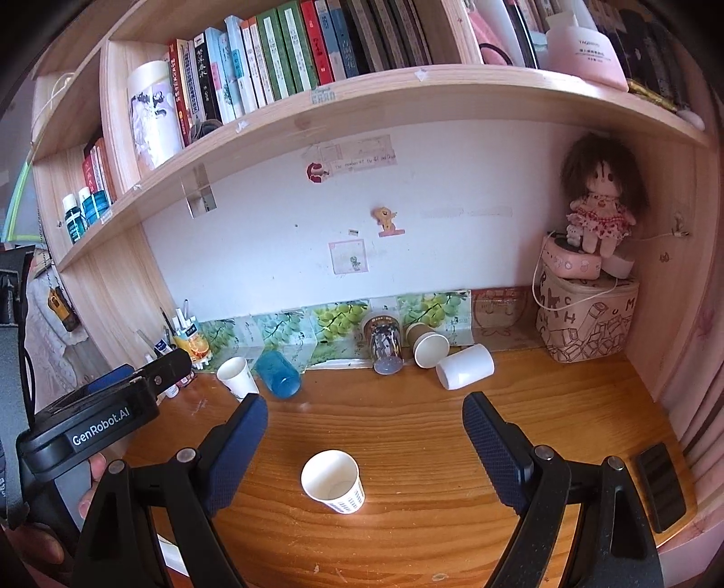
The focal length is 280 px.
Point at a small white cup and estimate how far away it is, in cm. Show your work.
Pixel: (471, 364)
Opposite edges: (458, 351), (471, 383)
Span in the image = sqrt((471 - 458)**2 + (383 - 351)**2) = 35 px
Physical span ~ 5.9 cm
Distance = focal length * physical span / span in the image = 280 * 5.9 / 35 = 47.2 cm
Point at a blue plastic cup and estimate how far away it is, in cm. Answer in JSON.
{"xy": [280, 376], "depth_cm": 51.0}
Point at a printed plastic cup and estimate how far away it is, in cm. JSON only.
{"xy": [235, 374], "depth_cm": 52.5}
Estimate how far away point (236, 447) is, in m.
0.080
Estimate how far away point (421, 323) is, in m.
0.559
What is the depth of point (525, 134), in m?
0.354
